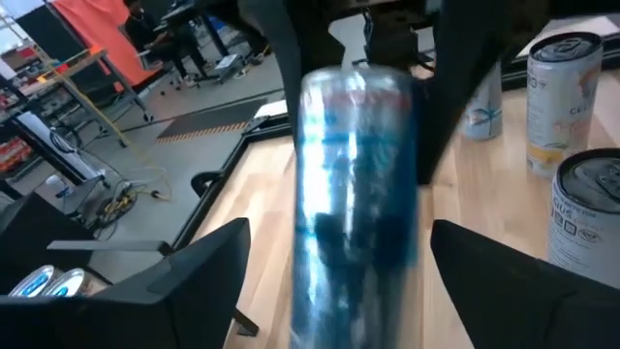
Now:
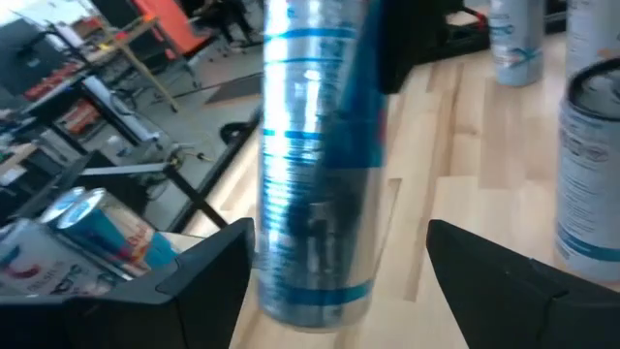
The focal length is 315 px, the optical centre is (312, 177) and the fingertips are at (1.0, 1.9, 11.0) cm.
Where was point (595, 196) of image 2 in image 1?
[587, 267]
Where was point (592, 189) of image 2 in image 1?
[584, 262]
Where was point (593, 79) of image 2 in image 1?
[576, 169]
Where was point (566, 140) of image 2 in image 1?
[560, 220]
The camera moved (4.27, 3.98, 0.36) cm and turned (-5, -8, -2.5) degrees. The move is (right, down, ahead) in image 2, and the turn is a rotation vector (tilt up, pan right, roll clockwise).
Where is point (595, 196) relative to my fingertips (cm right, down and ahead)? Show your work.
Same point in image 1: (587, 267)
Lens distortion: small
Without the rotation = (587, 267) rotated by (5, 8, 2.5) degrees = (663, 263)
Parallax in x = 663 − 595 = 68 px
Pixels from centre = 663 − 312 = 351 px
Depth = (focal length × move right − pixels from centre × move ahead) / parallax = (315 × 4.27 − 351 × 0.36) / 68 = (1345.05 − 126.36) / 68 = 1218.69 / 68 = 17.9 cm
Right of the camera ≈ 16.3 cm
Down from the camera ≈ 1.1 cm
From the fingertips = (right, down, depth) − fingertips = (16.3, 1.1, 17.9) − (1.0, 1.9, 11.0) = (15.3, -0.8, 6.9) cm
Between the fingers? no
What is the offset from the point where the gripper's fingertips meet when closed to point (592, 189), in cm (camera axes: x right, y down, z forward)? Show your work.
Same point in image 1: (584, 262)
Lens distortion: small
Without the rotation = (584, 262) rotated by (5, 8, 2.5) degrees = (660, 257)
Parallax in x = 660 − 592 = 68 px
Pixels from centre = 660 − 312 = 348 px
Depth = (focal length × move right − pixels from centre × move ahead) / parallax = (315 × 4.27 − 348 × 0.36) / 68 = (1345.05 − 125.28) / 68 = 1219.77 / 68 = 17.9 cm
Right of the camera ≈ 16.1 cm
Down from the camera ≈ 0.7 cm
From the fingertips = (right, down, depth) − fingertips = (16.1, 0.7, 17.9) − (1.0, 1.9, 11.0) = (15.1, -1.2, 6.9) cm
Between the fingers? no
